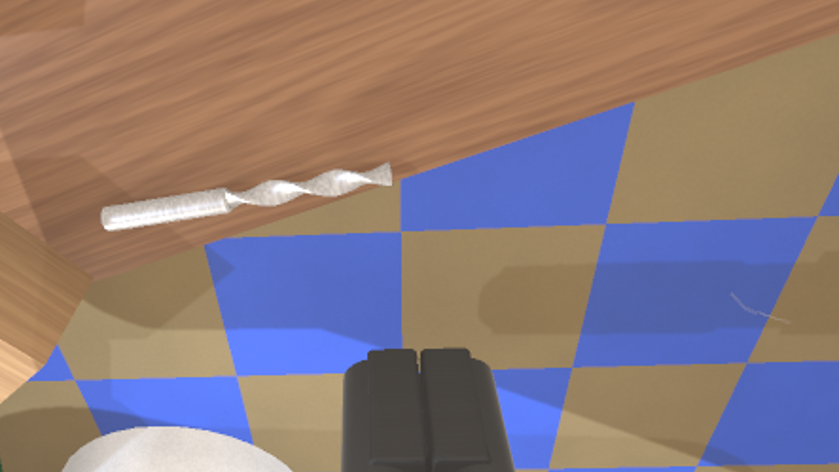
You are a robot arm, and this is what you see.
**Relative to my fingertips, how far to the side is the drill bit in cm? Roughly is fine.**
4 cm left.

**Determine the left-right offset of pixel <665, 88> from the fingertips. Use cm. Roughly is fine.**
4 cm right.

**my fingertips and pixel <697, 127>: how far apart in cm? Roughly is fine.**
7 cm.

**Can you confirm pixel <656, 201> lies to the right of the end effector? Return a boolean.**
True

